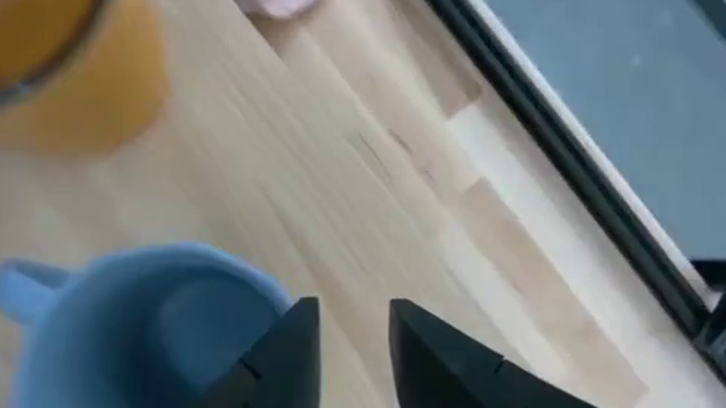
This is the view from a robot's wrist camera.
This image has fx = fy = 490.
Along the tool axis, the handle @ (26,281) sits beyond the tool tip by 3.8 centimeters.
The approach depth from the fingertips to the glossy yellow mug @ (5,56) is about 15.0 centimeters.
For the TCP to aim directly at the glossy yellow mug @ (5,56), the required in-plane correction is 16.1 centimeters left and 5.4 centimeters up.
From the hand's current position, the handle @ (26,281) is to the left.
For the jaws to reach the blue mug @ (141,325), they need to travel 8.9 centimeters left, 5.6 centimeters down and 9.0 centimeters forward.
